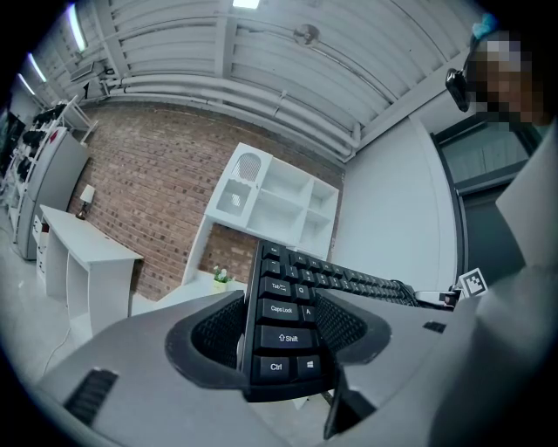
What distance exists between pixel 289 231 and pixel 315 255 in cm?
32.1

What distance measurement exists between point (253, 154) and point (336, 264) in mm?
1363

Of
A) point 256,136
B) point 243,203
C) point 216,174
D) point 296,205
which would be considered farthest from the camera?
point 256,136

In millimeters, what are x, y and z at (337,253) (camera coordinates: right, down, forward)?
(657, 338, 1386)

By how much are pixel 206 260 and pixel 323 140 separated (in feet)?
5.72

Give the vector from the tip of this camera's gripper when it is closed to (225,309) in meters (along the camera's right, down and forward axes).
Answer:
(-0.046, 0.007, -0.031)

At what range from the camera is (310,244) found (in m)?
1.29

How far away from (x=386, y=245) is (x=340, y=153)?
1.24 m

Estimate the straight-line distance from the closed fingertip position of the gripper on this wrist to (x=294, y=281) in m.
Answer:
0.01

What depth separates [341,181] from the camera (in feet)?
5.42

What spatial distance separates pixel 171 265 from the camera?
3.077 ft

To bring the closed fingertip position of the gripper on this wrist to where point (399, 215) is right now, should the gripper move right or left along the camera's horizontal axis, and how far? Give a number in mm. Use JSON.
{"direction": "right", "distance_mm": 966}

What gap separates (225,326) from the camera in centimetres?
7.5

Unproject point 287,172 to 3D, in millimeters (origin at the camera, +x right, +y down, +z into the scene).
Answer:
(73, -475, 1169)

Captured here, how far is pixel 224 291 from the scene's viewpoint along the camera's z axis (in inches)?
34.60

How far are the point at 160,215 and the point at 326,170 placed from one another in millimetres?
1921

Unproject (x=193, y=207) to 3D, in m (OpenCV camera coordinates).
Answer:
(-0.789, -0.149, 1.073)

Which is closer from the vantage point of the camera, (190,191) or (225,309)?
(225,309)

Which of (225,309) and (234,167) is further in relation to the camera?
(234,167)

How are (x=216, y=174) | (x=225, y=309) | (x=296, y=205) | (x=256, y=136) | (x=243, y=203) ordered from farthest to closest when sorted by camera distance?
(x=256, y=136)
(x=216, y=174)
(x=296, y=205)
(x=243, y=203)
(x=225, y=309)

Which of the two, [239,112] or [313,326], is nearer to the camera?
[313,326]

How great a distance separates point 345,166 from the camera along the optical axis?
5.612 ft

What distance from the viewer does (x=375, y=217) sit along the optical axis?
1.07 metres

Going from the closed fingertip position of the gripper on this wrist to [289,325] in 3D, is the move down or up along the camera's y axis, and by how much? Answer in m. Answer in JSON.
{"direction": "down", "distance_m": 0.031}

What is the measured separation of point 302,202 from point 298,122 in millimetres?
904

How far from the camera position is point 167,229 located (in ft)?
3.19

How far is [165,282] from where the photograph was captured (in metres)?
0.89
